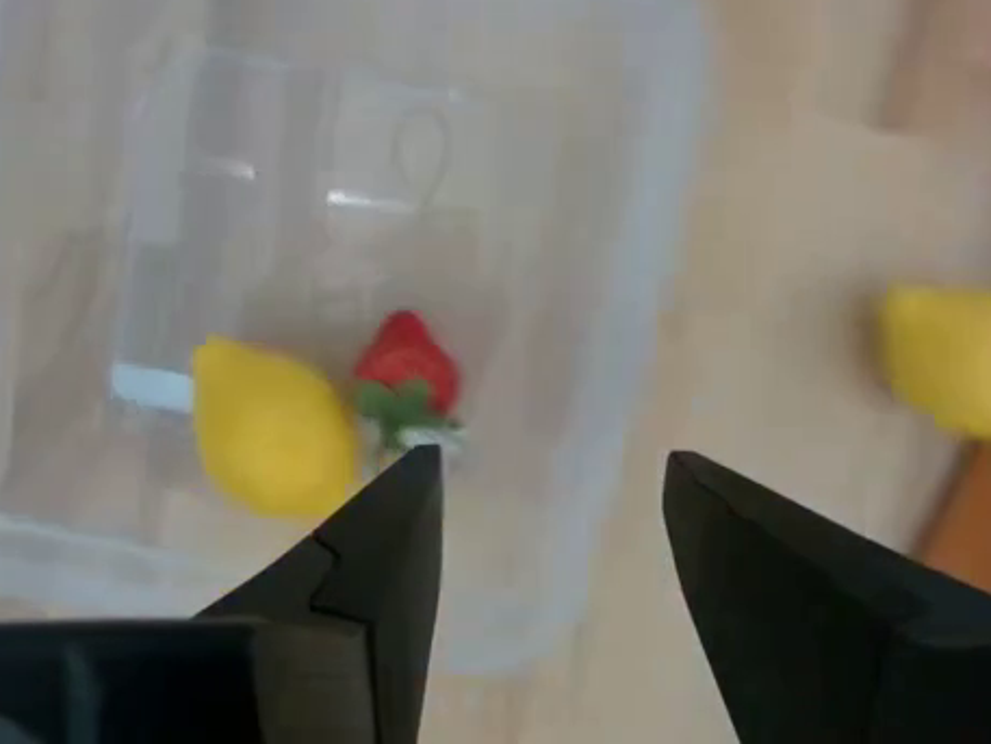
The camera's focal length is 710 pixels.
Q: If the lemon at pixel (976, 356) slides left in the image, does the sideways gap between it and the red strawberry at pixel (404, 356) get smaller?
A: yes
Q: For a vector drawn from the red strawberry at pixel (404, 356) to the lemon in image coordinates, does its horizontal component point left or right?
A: right
